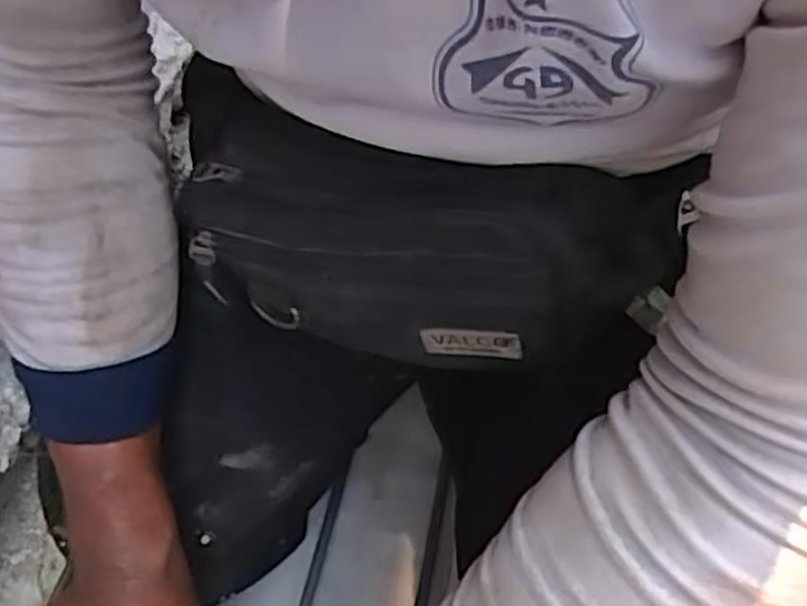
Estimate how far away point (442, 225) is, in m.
0.336
